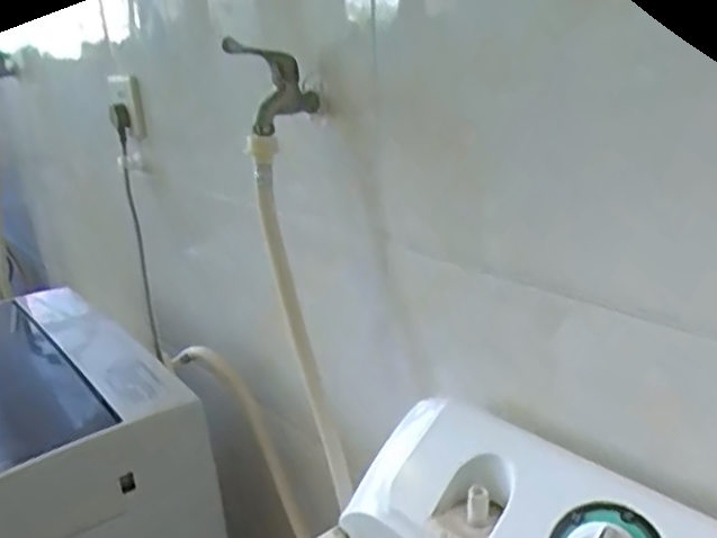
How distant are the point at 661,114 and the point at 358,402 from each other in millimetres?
465

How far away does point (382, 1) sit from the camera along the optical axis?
601 millimetres

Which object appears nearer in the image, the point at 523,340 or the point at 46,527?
the point at 523,340

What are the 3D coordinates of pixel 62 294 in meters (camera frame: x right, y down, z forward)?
(-0.543, 0.046, 1.315)

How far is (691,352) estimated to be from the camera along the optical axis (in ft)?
1.544

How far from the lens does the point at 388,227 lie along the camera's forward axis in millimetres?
667

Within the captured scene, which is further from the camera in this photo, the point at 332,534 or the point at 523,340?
the point at 332,534

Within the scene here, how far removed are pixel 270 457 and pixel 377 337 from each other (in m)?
0.279

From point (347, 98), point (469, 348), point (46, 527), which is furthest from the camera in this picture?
point (46, 527)

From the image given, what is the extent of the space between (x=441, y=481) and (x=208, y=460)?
1.284ft

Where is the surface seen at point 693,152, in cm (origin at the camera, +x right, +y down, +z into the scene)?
(20.8, -7.2, 44.5)

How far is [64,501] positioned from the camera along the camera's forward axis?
763 millimetres

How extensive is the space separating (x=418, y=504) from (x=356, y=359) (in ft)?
0.801

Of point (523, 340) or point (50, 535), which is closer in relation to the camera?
point (523, 340)

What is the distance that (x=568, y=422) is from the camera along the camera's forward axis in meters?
0.537

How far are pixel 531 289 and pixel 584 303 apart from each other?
0.137ft

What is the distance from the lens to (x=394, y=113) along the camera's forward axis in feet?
2.109

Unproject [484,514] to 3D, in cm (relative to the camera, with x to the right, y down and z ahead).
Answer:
(9.6, 18.7, 54.6)

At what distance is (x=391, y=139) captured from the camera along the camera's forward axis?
0.647 meters

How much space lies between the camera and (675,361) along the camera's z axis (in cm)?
48.0

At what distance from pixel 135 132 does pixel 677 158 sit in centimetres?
74.5

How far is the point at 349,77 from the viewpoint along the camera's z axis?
0.659 metres

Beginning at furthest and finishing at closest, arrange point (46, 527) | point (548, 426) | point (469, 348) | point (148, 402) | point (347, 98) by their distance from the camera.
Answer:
point (148, 402) > point (46, 527) > point (347, 98) > point (469, 348) > point (548, 426)
